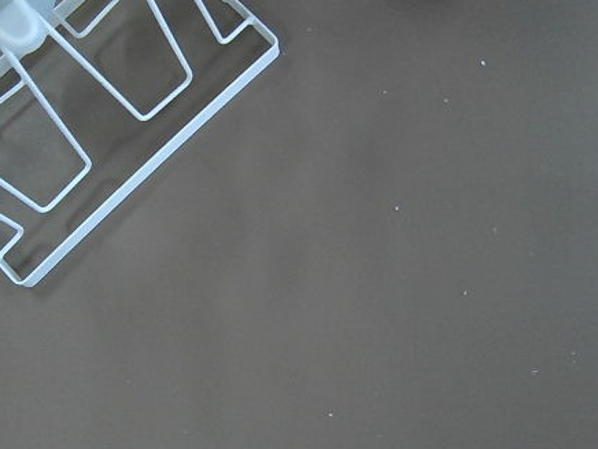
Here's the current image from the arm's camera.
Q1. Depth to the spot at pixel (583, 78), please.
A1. Roughly 16.4in.

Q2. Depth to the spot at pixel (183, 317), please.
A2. Roughly 15.4in.

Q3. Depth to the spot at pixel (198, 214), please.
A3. Roughly 16.0in.

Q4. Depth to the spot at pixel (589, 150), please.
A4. Roughly 16.0in.

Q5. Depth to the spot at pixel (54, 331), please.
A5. Roughly 15.5in.

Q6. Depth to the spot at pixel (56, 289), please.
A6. Roughly 15.7in.

